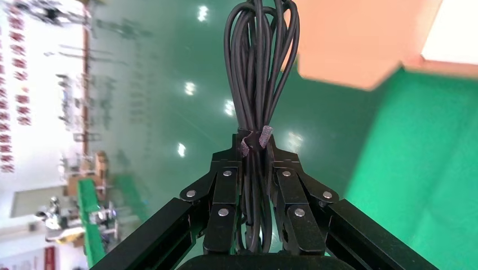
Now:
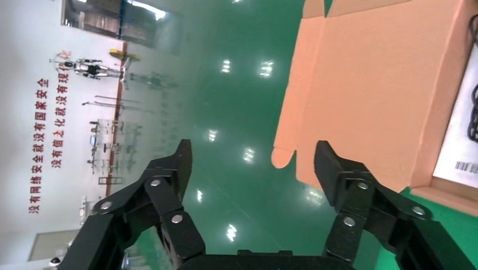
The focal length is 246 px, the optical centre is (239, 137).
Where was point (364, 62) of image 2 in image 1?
out of view
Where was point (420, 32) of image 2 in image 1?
out of view
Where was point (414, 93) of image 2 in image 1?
out of view
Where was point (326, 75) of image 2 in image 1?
out of view
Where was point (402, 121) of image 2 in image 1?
out of view
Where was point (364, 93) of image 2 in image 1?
out of view
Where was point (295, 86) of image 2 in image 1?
out of view
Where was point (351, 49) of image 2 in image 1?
out of view
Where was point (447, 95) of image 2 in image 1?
out of view
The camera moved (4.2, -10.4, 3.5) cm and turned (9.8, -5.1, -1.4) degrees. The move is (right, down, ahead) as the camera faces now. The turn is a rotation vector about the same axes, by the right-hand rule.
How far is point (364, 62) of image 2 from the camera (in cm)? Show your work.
In image 1: out of view, so can't triangulate
Depth: about 35.2 cm
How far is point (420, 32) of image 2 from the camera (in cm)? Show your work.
In image 1: out of view, so can't triangulate
Depth: about 29.5 cm
